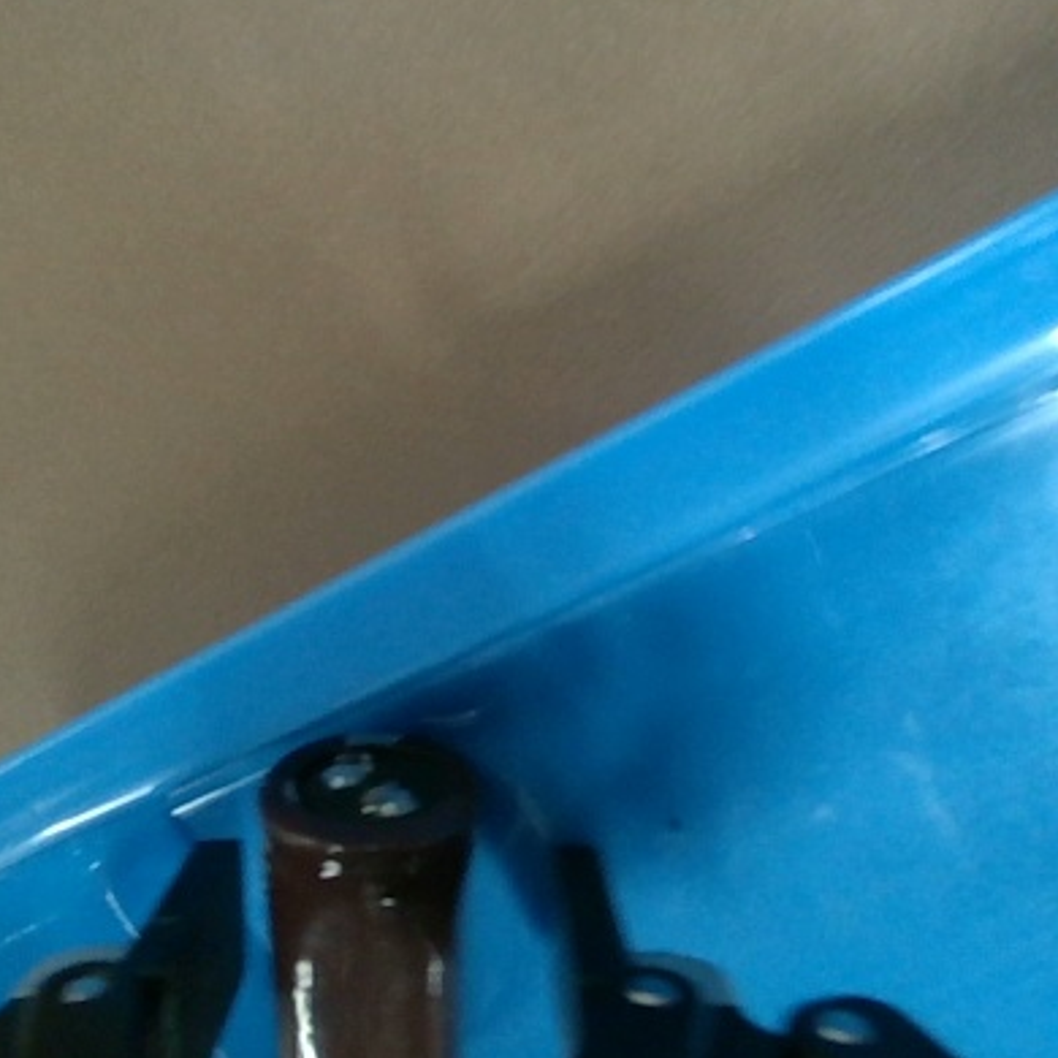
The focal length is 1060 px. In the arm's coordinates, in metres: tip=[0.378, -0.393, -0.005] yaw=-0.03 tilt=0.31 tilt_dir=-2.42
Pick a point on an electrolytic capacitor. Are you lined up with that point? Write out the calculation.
Electrolytic capacitor: pixel (367, 964)
Where the gripper would land: (395, 935)
Error right in the image ≈ 0.006 m, after correcting for the viewing angle (in raw pixels, the point is left of the landing spot)
Error up in the image ≈ 0.018 m, after correcting for the viewing angle (in raw pixels, the point is below the landing spot)
Image right, in the arm's axes = (cos(yaw), sin(yaw)) = (cos(-0.03), sin(-0.03)) = (1.000, -0.030)
Image up, in the arm's axes = (-sin(yaw), cos(yaw)) = (0.030, 1.000)
Move = error right × image right + error up × image up = 0.006 × (1.000, -0.030) + 0.018 × (0.030, 1.000) = (0.007, 0.018) m
Target = tip + move = (0.378, -0.393) + (0.007, 0.018) = (0.385, -0.375) m
Distance to move = √(0.007² + 0.018²) = 0.019 m
Lined up (within 0.02 m)? 0.019 < 0.02, so yes
